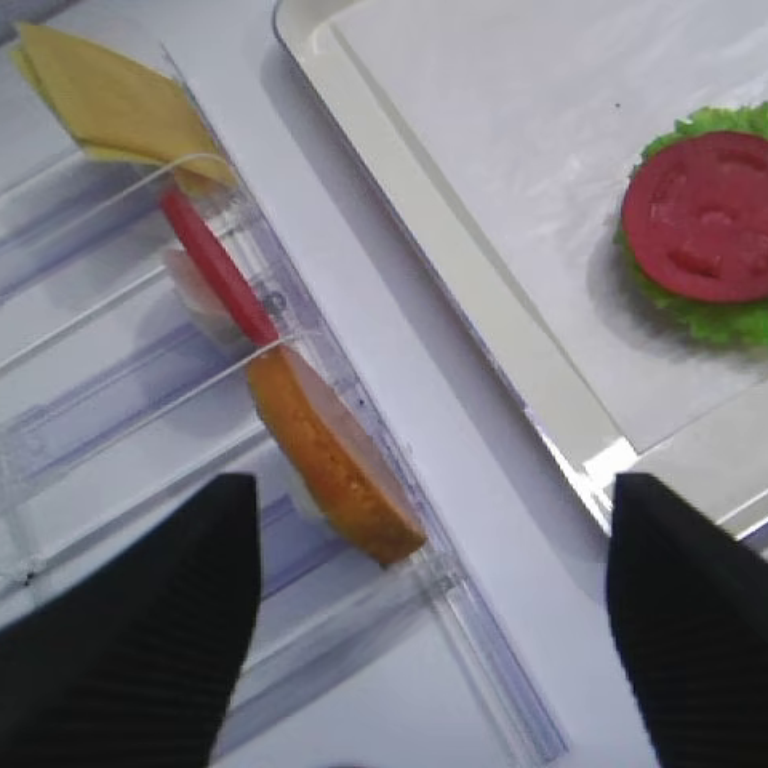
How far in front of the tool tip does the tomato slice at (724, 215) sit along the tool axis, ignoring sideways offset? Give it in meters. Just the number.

0.231

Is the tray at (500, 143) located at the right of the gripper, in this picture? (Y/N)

Y

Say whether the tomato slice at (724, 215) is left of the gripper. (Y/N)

N

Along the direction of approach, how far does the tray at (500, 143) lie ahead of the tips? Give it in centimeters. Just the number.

31.2

